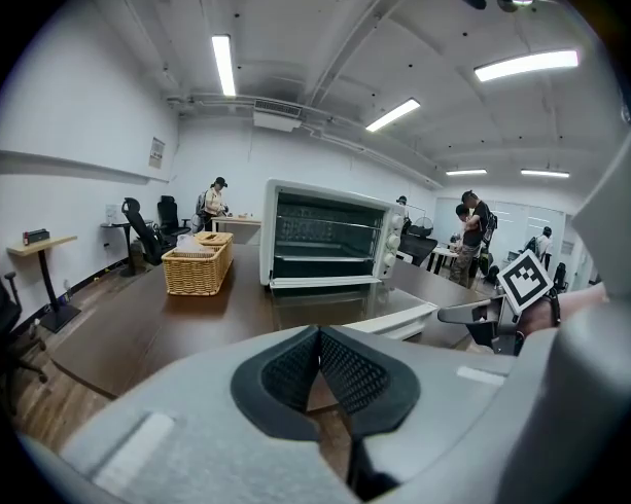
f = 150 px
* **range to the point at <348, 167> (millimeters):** 3864
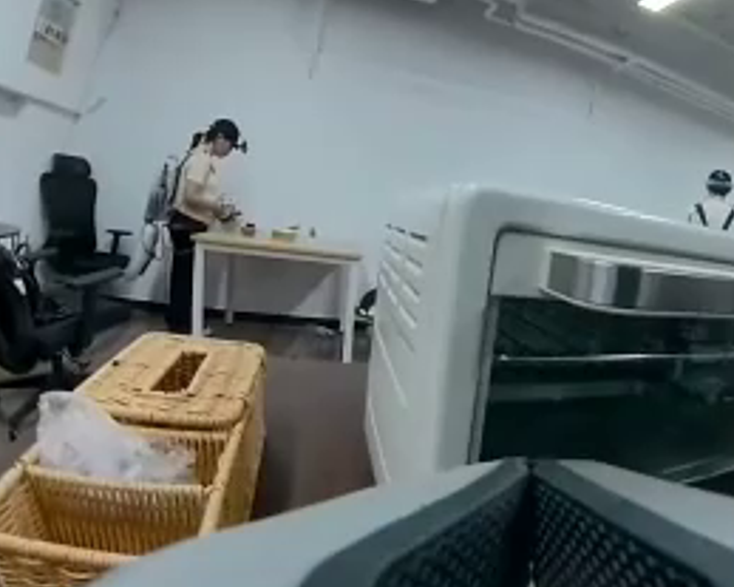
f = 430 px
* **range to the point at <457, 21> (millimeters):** 3378
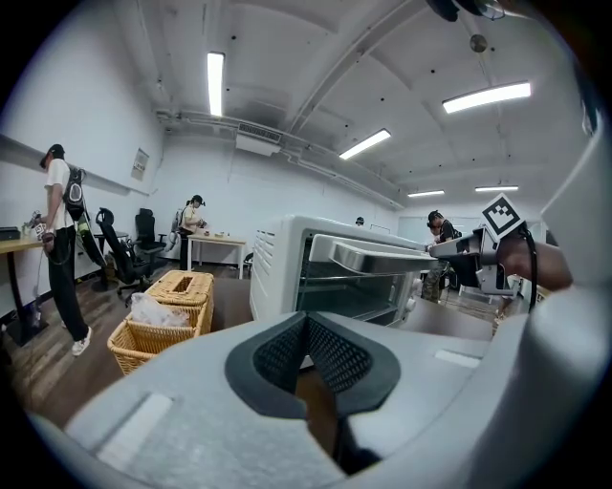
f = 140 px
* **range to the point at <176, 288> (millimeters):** 250
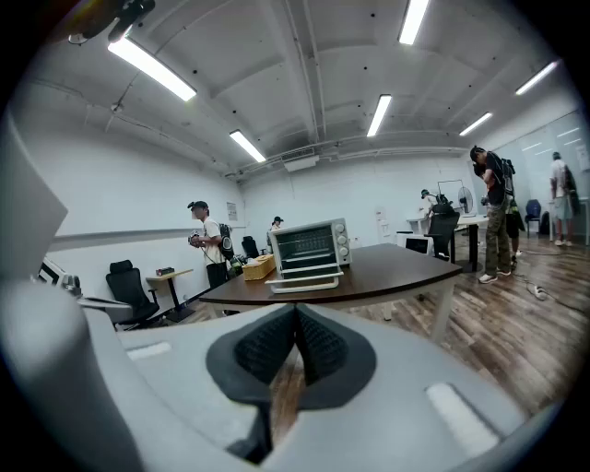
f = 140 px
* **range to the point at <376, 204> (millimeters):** 3764
